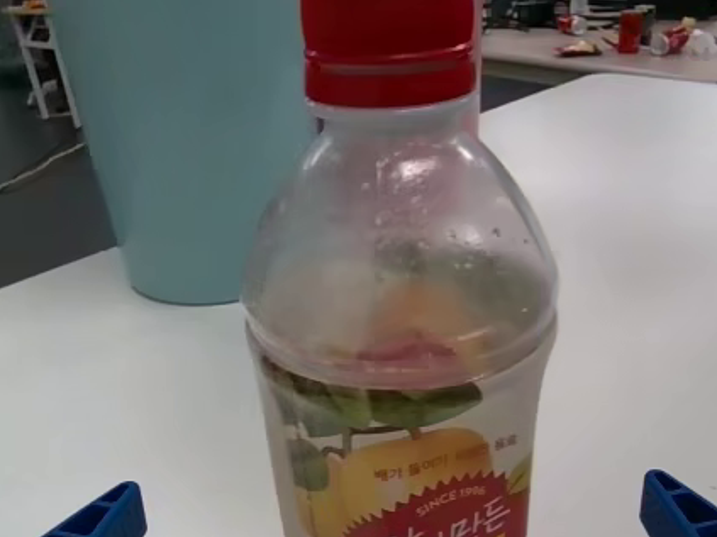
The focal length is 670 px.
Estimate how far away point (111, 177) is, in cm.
41.0
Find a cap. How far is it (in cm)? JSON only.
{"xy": [360, 31], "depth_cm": 10.7}
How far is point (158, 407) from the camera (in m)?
0.35
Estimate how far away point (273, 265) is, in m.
0.13
